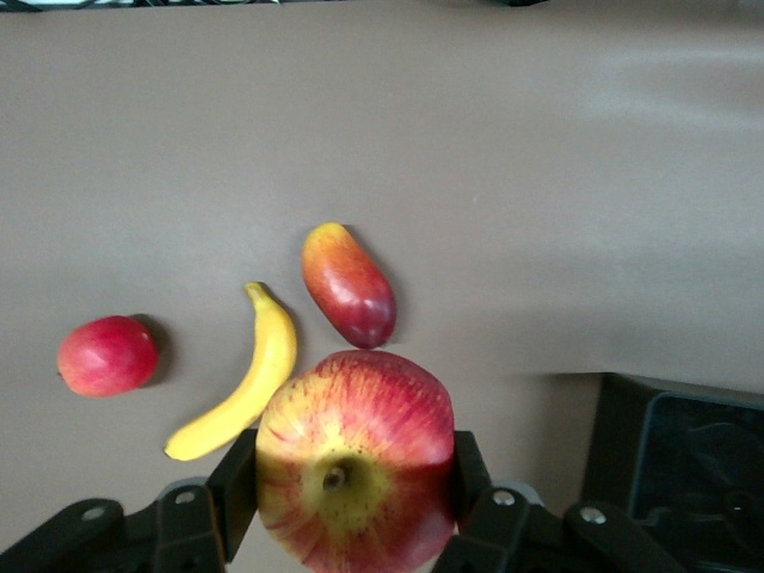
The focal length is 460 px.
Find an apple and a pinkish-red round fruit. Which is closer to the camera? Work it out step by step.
Apple: at (353, 444), depth ~ 13.3 cm
Pinkish-red round fruit: at (108, 357), depth ~ 40.5 cm
Depths: 13.3 < 40.5
Closer to the camera: apple
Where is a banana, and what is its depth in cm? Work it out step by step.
Location: (208, 432)
Edges: (206, 453), (279, 306)
Size in the image = sqrt((279 - 206)**2 + (453 - 306)**2) = 164 px
Real size ~ 15.8 cm
Distance = focal length * real size / size in the image = 460 * 15.8 / 164 = 44.3 cm
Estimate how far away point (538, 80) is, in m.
0.43
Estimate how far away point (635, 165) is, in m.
0.43
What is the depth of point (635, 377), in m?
0.43
